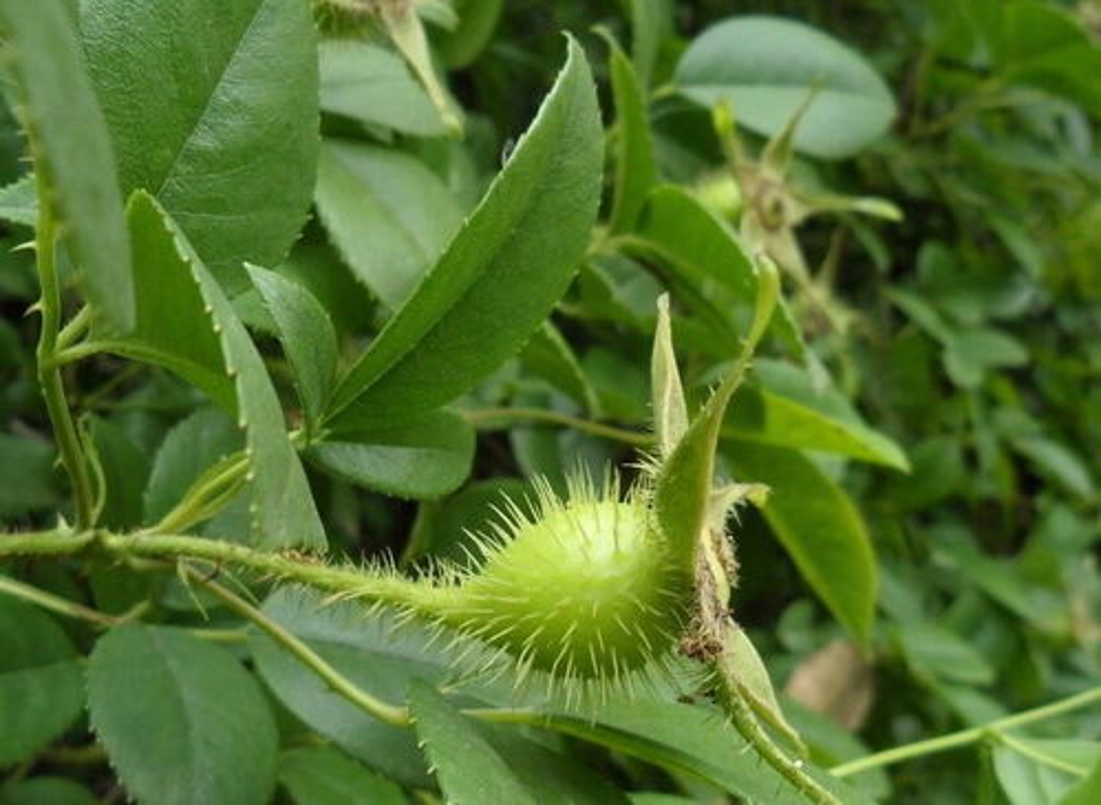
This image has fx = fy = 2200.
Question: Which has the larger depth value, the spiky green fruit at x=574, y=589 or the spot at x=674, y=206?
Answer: The spot at x=674, y=206

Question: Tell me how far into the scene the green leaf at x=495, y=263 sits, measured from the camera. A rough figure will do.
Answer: About 239mm

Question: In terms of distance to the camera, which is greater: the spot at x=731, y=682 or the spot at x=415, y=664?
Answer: The spot at x=415, y=664

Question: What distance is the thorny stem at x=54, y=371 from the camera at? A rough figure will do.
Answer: About 222mm

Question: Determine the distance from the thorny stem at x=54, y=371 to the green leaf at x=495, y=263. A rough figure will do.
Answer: About 49mm

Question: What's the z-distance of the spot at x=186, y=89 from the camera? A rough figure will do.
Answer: About 231mm

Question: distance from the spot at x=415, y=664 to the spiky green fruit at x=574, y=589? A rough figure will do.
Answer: About 52mm

